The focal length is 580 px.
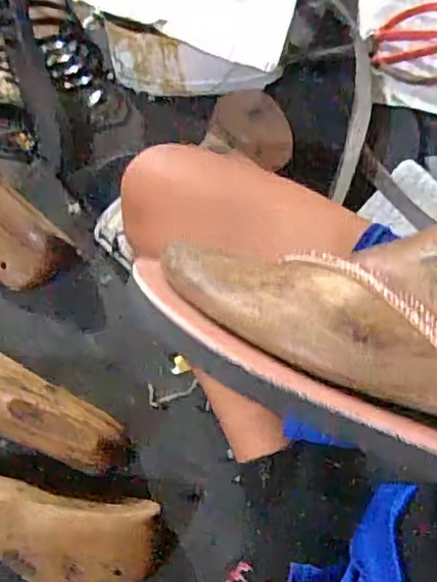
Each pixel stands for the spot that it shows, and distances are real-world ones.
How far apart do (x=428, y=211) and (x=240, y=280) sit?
0.474 meters

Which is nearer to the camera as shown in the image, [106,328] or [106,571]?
[106,571]

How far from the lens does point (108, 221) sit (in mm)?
582

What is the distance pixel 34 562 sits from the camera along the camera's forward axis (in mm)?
455

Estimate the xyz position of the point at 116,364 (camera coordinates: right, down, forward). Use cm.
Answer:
(-10.0, 7.4, 56.1)

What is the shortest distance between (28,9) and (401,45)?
1.347 ft

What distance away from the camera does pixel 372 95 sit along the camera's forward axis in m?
0.684

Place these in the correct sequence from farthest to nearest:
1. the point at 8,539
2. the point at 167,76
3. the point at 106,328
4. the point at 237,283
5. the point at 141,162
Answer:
the point at 167,76 > the point at 106,328 > the point at 141,162 > the point at 8,539 > the point at 237,283

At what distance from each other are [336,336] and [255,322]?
0.029 metres

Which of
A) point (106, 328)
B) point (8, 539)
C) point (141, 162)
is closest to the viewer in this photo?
point (8, 539)

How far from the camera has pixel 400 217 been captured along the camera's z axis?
0.627 metres

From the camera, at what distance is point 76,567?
1.506 ft

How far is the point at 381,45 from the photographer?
0.699 metres

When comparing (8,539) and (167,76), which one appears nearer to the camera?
(8,539)

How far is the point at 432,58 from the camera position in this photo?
0.686m

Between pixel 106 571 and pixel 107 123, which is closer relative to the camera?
pixel 106 571

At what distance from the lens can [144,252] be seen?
51.1 centimetres

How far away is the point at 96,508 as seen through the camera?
0.463 m

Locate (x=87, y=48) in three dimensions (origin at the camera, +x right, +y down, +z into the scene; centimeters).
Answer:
(-14.6, -26.2, 69.1)

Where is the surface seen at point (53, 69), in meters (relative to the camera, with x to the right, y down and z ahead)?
(-0.182, -0.237, 0.682)

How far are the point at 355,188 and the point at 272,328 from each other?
467 mm

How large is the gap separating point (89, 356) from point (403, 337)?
42.6cm

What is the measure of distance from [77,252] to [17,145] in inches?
5.98
